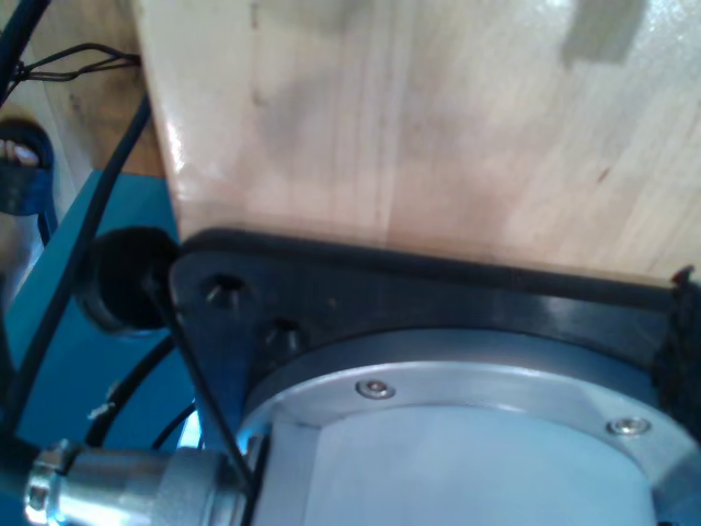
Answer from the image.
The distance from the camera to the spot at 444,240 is 13.4 cm.
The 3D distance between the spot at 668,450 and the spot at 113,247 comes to 13.2 cm.
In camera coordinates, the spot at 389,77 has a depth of 11.1 cm.
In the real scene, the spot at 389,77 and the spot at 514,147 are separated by 2.5 cm, point to point.
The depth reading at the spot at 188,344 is 15.7 cm.
